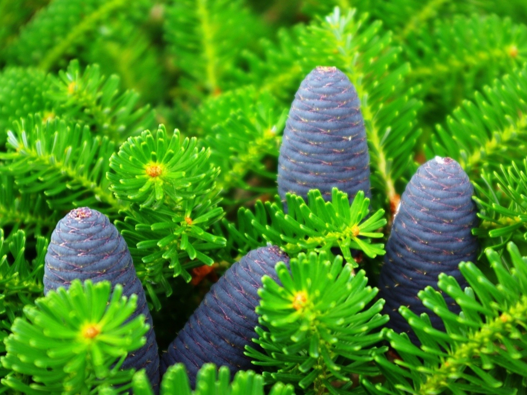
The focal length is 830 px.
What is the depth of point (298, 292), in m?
0.221
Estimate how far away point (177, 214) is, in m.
0.251
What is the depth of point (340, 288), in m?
0.224
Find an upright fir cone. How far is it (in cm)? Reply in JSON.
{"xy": [428, 239], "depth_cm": 25.0}
